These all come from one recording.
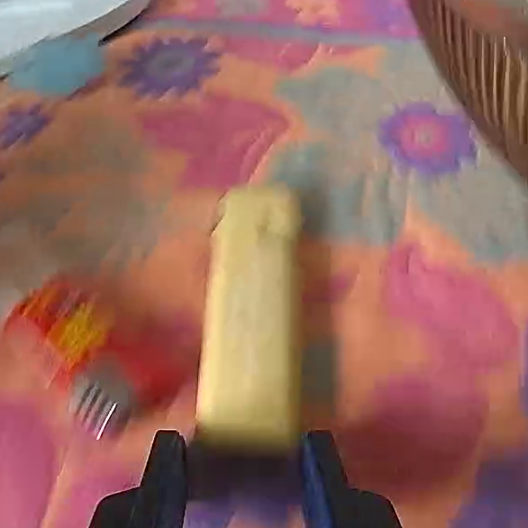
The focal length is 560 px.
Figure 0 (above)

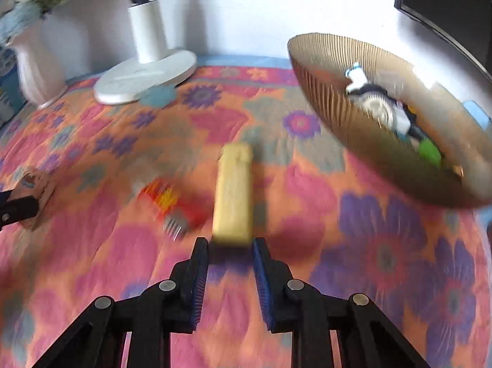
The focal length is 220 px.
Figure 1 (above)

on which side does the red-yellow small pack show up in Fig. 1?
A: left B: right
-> A: left
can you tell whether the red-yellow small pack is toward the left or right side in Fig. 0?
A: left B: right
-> A: left
